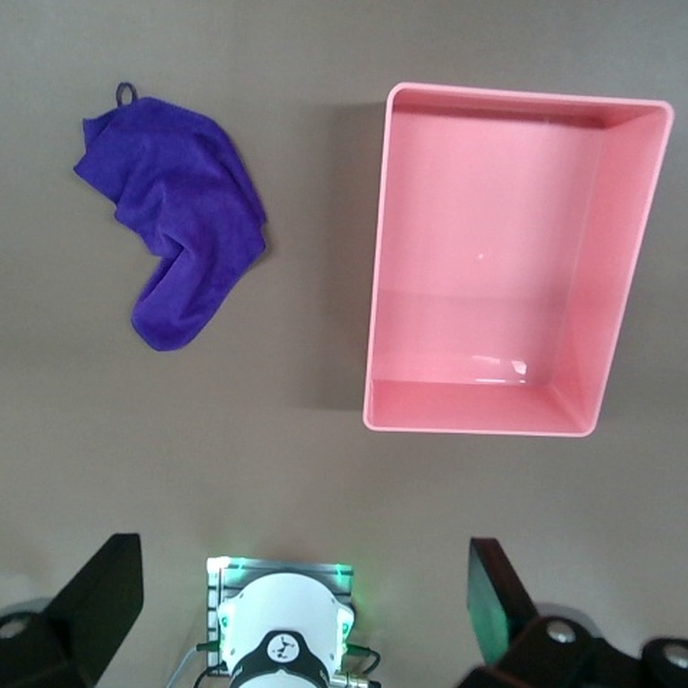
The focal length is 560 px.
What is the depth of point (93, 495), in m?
0.697
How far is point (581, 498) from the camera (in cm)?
71.9
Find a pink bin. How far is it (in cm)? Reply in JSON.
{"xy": [518, 194], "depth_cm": 57.1}
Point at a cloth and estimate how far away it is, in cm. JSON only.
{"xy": [161, 161], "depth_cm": 54.0}
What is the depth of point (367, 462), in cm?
69.0
